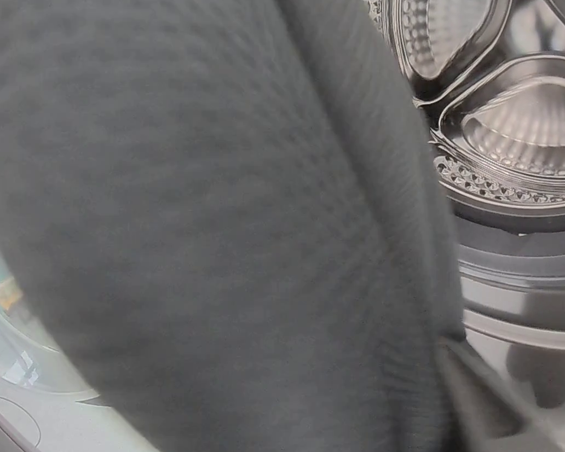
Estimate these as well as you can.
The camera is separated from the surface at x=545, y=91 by 24 centimeters.
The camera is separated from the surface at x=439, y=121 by 43 centimeters.
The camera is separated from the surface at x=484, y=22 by 26 centimeters.
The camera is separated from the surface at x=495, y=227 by 20 centimeters.
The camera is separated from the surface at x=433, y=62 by 36 centimeters.
